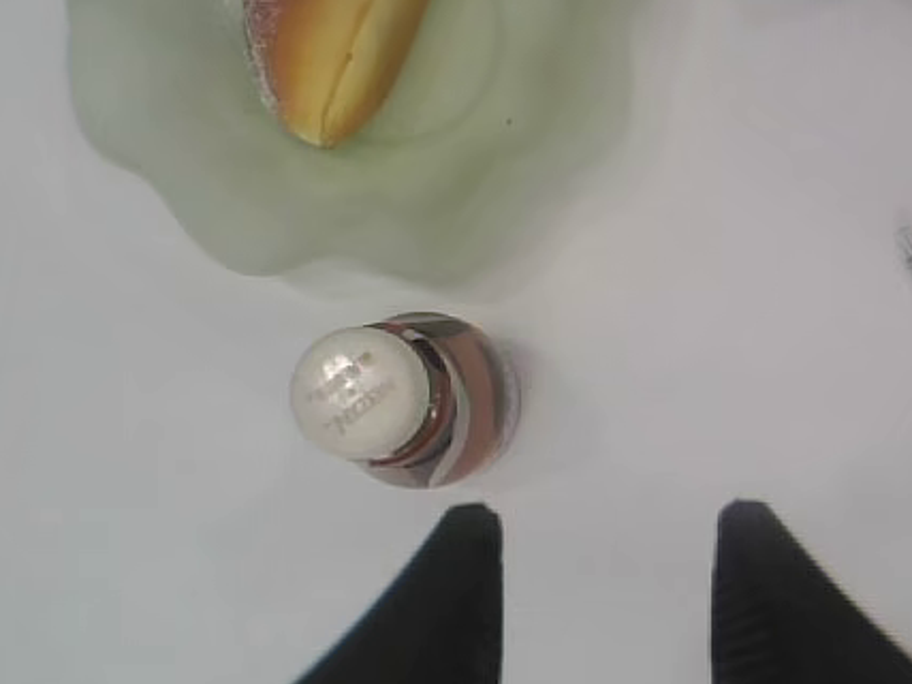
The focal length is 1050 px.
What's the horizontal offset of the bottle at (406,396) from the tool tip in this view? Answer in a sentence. Taken left-right from the claw, the bottle at (406,396) is located 4.6 cm to the left.
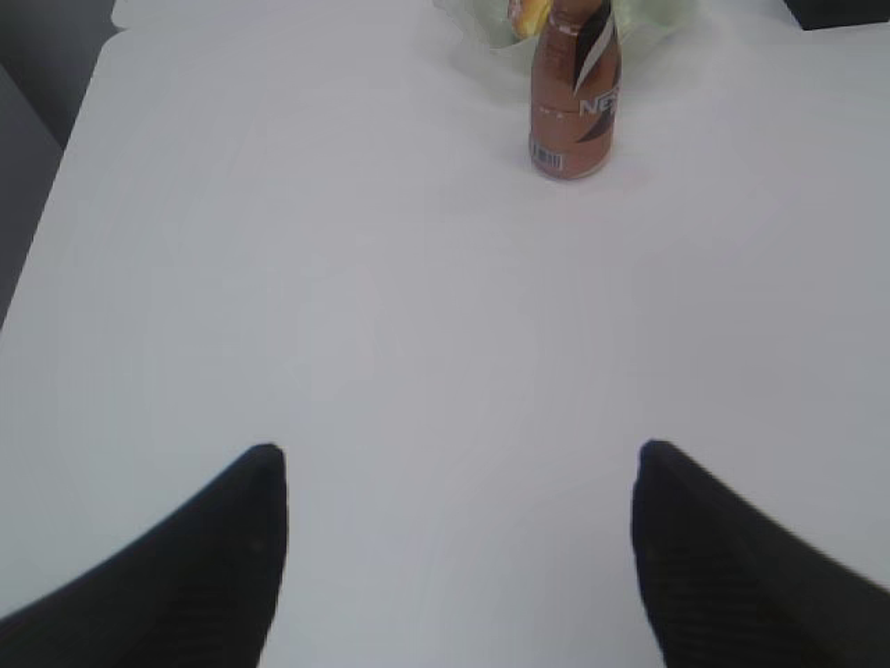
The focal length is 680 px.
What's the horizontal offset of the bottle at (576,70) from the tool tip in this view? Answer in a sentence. Taken left-right from the claw, the bottle at (576,70) is located 7.4 cm to the right.
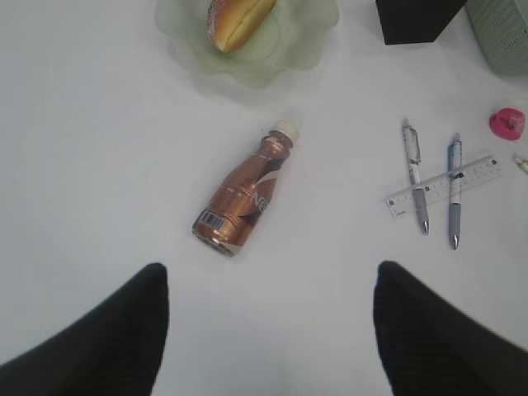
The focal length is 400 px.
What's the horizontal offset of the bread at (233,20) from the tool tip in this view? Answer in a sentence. Taken left-right from the claw, the bread at (233,20) is located 4.1 cm to the left.
